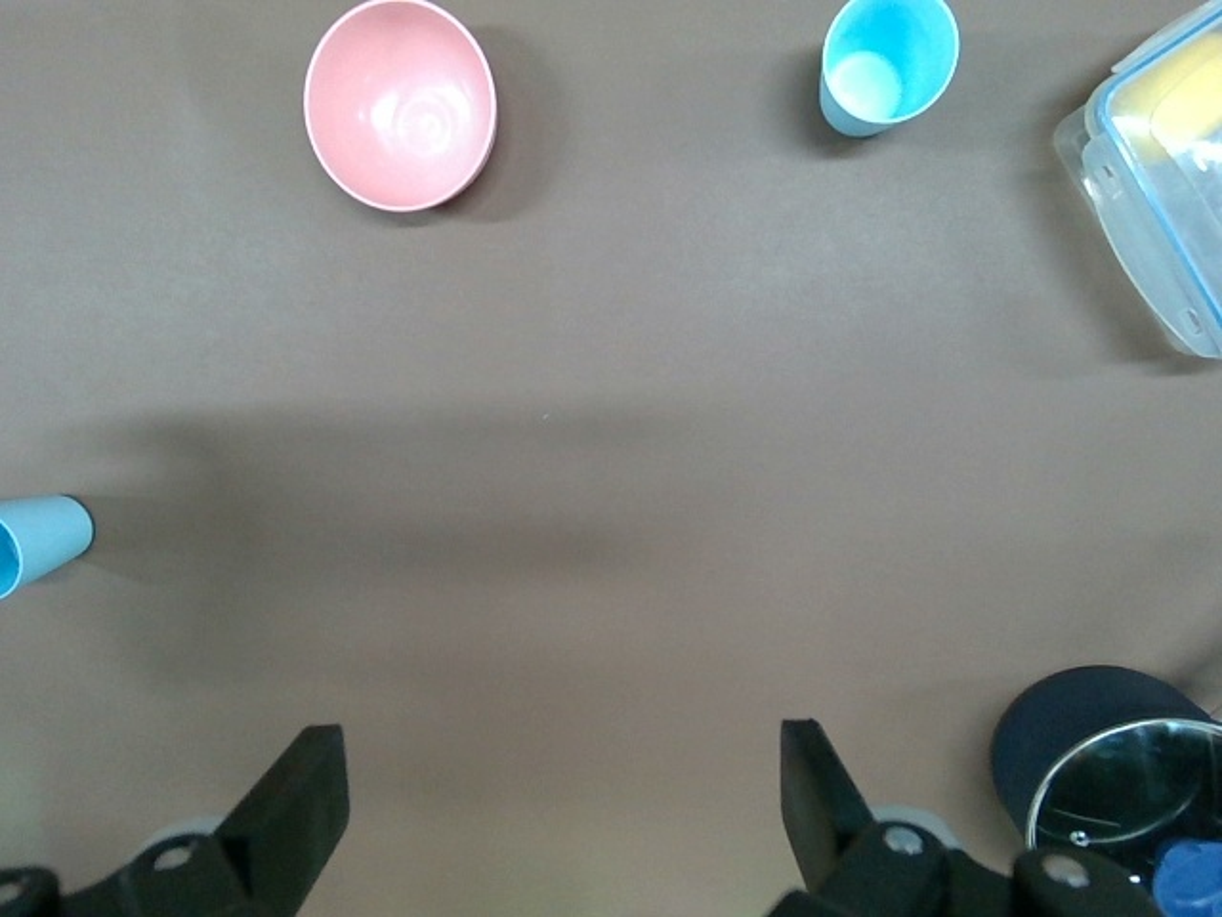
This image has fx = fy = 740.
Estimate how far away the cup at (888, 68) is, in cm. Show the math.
True size ≈ 8.6 cm
Opposite edges: (821, 68), (953, 68)
Apparent size = 953 - 821 = 132 px
Distance = focal length × true size / apparent size = 740 × 8.6 / 132 = 48.2 cm
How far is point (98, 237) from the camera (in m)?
0.589
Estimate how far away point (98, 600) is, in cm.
65.8
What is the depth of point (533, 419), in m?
0.576
